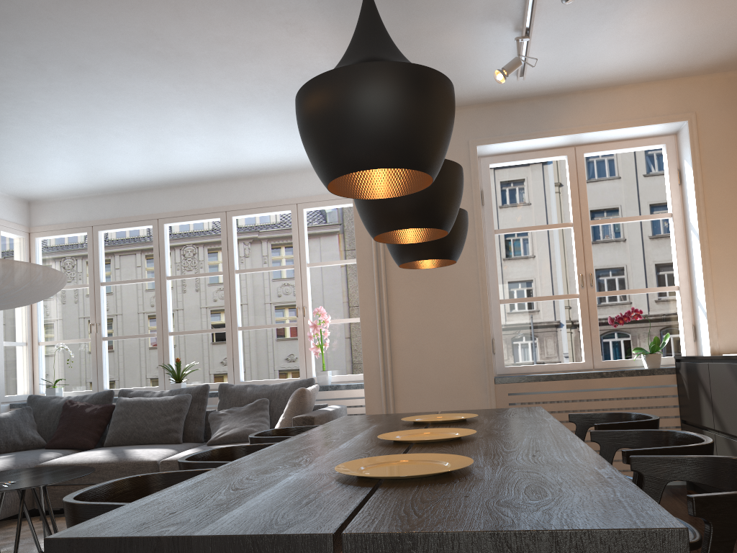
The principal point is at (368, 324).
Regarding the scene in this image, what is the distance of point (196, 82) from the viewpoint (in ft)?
13.1

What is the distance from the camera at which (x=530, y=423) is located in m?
2.60

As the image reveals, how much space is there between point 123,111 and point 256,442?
2772 mm

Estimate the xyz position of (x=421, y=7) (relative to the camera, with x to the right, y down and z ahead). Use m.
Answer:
(0.27, -1.65, 3.31)

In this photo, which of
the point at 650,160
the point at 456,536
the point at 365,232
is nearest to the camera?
the point at 456,536

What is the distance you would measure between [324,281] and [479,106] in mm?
56561

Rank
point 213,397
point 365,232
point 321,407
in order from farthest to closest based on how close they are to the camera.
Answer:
point 213,397
point 321,407
point 365,232

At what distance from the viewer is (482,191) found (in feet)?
15.8

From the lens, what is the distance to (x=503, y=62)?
398 centimetres

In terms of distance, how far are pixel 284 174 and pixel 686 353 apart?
12.1 ft

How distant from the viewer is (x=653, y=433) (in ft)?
7.21

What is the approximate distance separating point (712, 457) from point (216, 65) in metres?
3.38

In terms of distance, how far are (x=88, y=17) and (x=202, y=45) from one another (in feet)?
1.94

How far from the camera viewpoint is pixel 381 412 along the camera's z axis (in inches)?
183

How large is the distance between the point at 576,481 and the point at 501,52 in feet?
10.5

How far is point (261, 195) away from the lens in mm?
5904

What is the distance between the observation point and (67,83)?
3895 millimetres

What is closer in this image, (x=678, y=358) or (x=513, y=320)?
(x=678, y=358)

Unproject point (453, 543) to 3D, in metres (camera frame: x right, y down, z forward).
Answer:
(0.14, 0.35, 1.02)

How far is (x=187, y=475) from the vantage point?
192 cm

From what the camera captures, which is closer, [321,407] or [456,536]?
[456,536]

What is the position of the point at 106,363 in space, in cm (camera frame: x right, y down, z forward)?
(-1616, 240, 3930)

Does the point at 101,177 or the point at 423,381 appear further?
the point at 101,177
